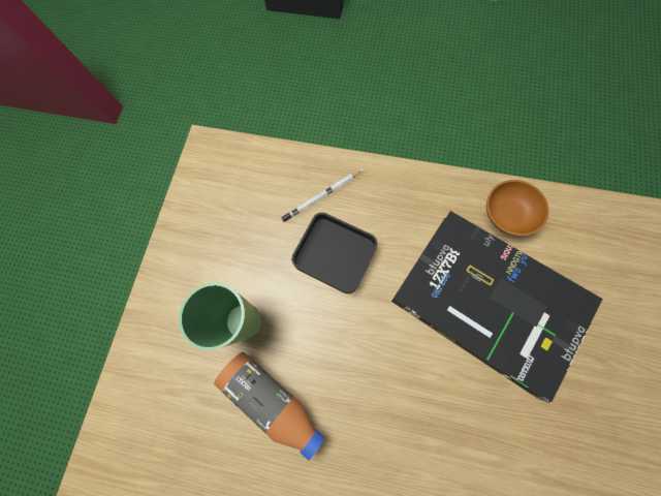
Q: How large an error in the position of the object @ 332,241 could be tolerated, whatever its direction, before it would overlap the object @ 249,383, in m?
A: 0.126
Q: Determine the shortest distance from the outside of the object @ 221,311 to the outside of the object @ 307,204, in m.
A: 0.125
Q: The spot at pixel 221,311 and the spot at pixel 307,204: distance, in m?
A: 0.190
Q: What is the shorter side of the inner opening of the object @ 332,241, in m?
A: 0.081
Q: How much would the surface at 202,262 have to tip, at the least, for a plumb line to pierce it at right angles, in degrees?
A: 0
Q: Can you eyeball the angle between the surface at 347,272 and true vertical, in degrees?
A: 90
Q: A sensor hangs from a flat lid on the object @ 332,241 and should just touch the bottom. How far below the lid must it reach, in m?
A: 0.019
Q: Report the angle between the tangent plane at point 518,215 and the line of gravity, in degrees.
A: 90
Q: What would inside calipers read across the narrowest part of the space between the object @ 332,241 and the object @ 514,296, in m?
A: 0.049
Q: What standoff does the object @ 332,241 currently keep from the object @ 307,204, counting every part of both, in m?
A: 0.022
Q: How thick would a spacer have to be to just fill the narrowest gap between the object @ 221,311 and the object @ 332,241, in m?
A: 0.074
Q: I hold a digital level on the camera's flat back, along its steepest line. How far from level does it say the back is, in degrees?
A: 16
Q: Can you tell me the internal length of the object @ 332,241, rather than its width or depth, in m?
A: 0.092
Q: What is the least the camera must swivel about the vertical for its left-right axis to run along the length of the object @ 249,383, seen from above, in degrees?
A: 39
